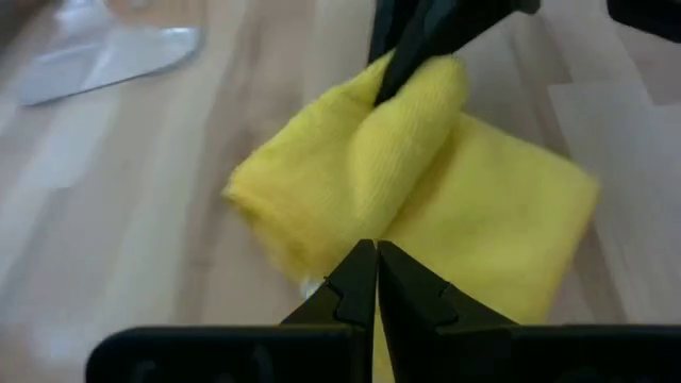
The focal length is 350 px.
camera range to the spot at pixel (658,215) (inches):
5
camera range to the spot at pixel (445,164) (inches):
6
camera range to the spot at pixel (163,221) (inches):
7
camera range to the spot at pixel (52,93) (inches):
10
camera range to the spot at pixel (55,317) (inches):
6
